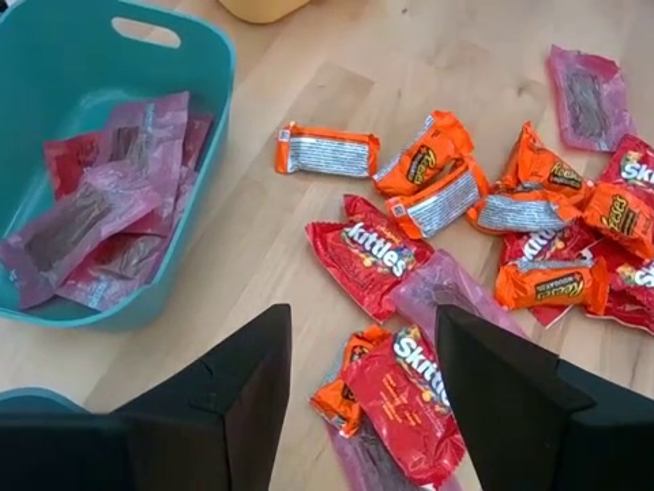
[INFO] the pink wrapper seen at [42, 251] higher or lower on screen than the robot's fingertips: Higher
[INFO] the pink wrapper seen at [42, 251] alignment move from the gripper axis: Left 19.5 centimetres and down 4.2 centimetres
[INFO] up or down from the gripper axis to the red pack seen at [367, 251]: Down
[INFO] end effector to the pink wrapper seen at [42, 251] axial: 16.6 centimetres
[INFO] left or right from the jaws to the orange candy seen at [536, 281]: Right
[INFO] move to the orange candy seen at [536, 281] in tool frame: Right 12.8 centimetres, down 6.6 centimetres and forward 17.4 centimetres
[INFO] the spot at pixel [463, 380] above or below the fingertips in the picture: Below
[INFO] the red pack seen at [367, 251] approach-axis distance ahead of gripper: 18.7 centimetres
